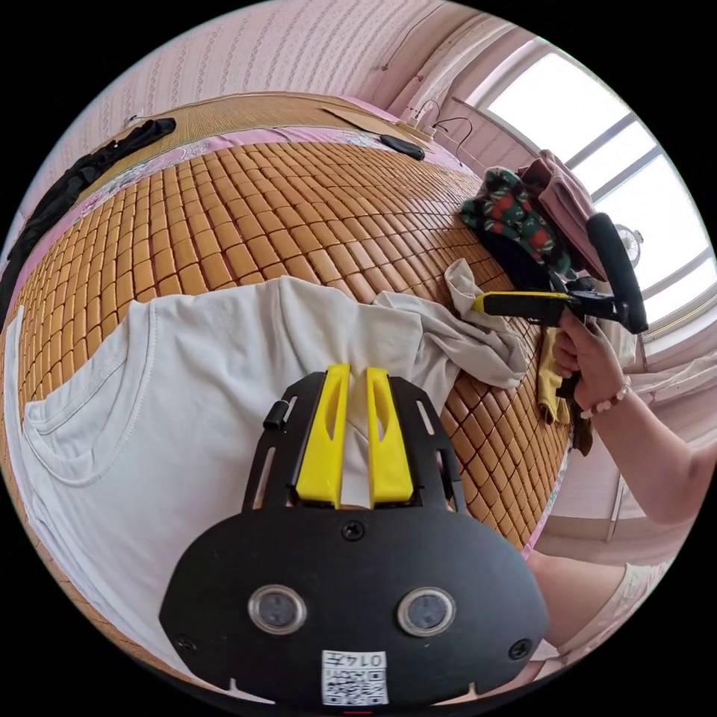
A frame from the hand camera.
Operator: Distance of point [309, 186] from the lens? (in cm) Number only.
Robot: 24.9
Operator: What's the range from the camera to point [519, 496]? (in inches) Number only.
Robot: 9.4
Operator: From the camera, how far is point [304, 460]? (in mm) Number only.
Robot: 70
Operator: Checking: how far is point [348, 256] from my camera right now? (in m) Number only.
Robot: 0.231
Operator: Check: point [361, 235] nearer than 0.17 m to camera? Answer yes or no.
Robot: no
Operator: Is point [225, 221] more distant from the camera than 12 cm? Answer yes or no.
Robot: yes
